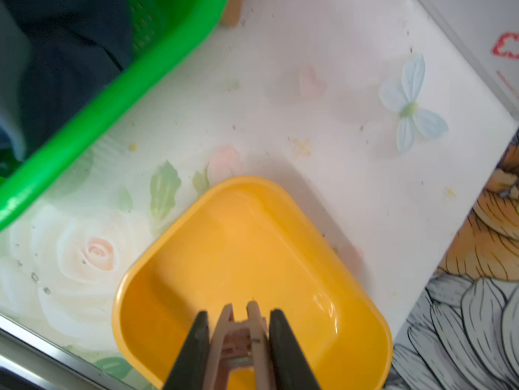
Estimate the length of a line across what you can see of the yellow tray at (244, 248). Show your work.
True size ~ 20.2 cm
Edge pixels: (122, 280), (360, 286)
Apparent size = sqrt((360 - 122)**2 + (286 - 280)**2) = 238 px
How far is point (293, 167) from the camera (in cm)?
28.4
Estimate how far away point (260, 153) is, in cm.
27.3
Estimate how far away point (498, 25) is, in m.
0.290
